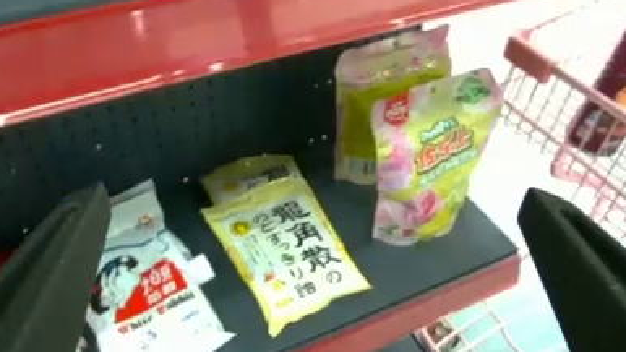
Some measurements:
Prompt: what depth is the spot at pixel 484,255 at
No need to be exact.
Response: 67 cm

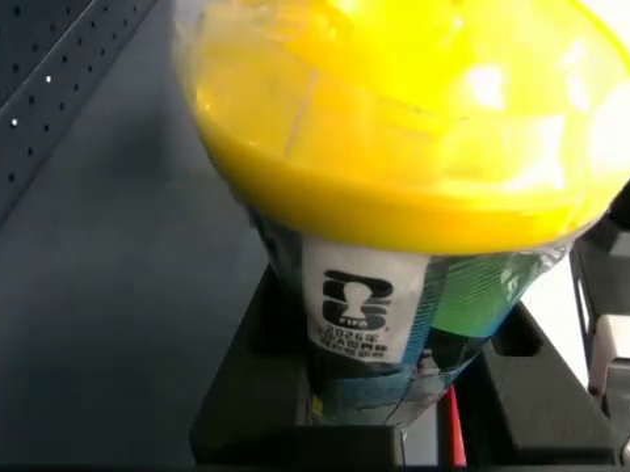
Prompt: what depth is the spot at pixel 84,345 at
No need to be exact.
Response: 24 cm

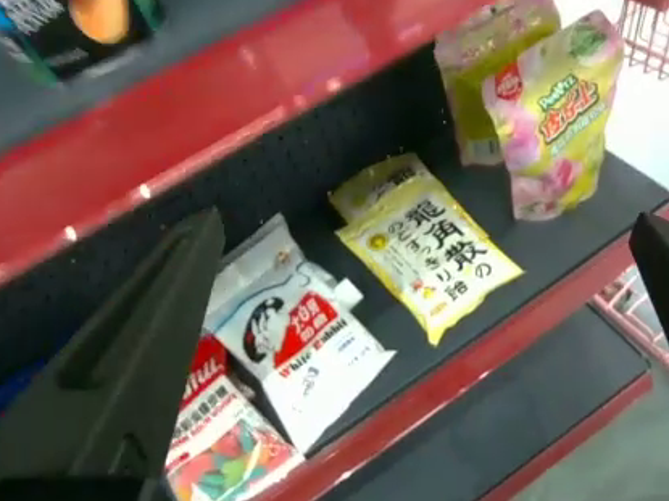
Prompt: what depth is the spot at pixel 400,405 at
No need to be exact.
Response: 54 cm

